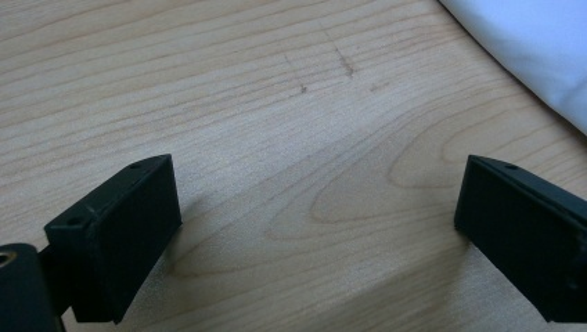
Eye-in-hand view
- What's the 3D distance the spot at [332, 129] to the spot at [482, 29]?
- 8 cm
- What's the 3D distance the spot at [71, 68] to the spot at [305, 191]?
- 11 cm
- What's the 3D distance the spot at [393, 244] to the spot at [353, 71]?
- 7 cm
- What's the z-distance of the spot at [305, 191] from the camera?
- 10 cm
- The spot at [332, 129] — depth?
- 11 cm
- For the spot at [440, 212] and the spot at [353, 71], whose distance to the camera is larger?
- the spot at [353, 71]
